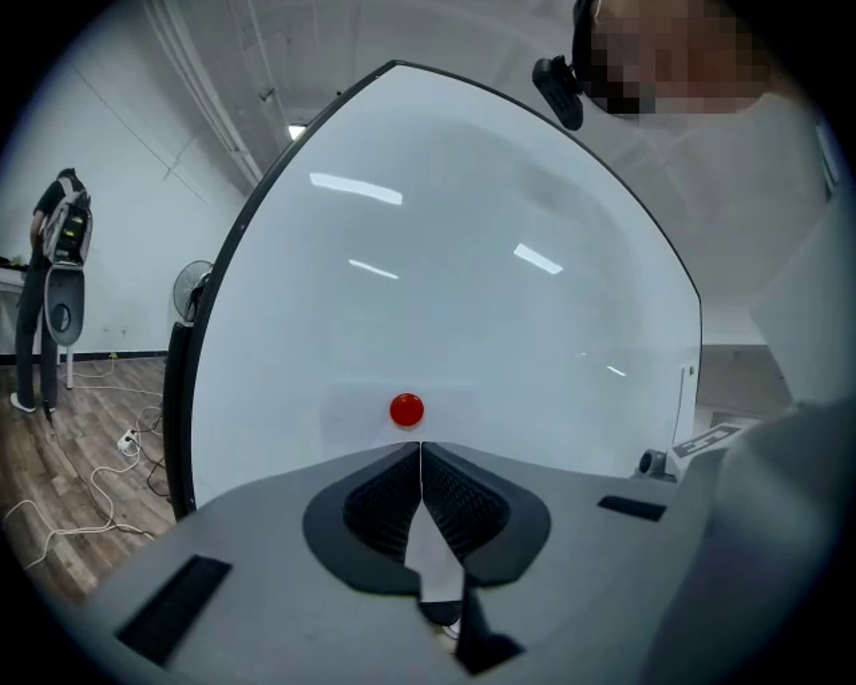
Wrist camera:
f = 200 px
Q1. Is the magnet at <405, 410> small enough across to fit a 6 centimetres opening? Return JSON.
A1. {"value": true}

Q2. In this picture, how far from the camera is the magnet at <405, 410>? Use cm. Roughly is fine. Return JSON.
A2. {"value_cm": 18}

